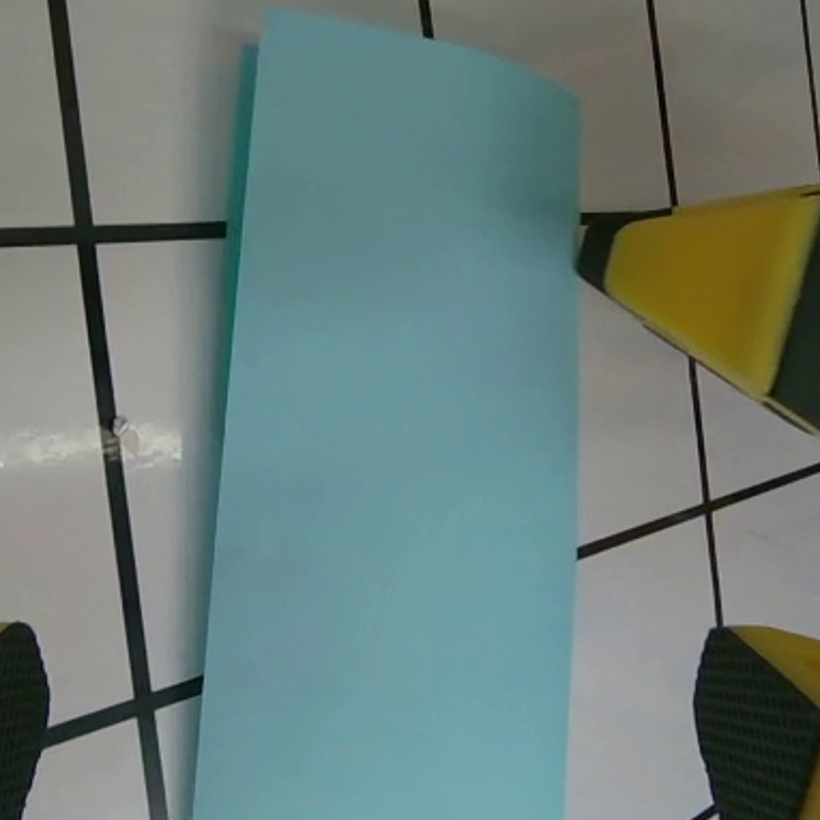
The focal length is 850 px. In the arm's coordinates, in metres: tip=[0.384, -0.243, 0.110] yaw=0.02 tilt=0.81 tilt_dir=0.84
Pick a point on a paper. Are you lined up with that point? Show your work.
Paper: at (389, 645)
Spot straight below the gripper: (91, 558)
Gap right in the picture ~ 0.072 m
Gap up in the picture ~ -0.026 m
Picture right, in the arm's axes = (cos(yaw), sin(yaw)) = (cos(0.02), sin(0.02)) = (1.000, 0.020)
Picture up, in the arm's axes = (-sin(yaw), cos(yaw)) = (-0.020, 1.000)
Move = gap right * picture right + gap up * picture up = 0.072 * (1.000, 0.020) + (-0.026) * (-0.020, 1.000) = (0.073, -0.025) m
Goal = tip + move = (0.384, -0.243) + (0.073, -0.025) = (0.457, -0.268) m
Length of the move = sqrt(0.073**2 + (-0.025)**2) = 0.077 m
Lined up (within 0.02 m)? 0.077 >= 0.02, so no
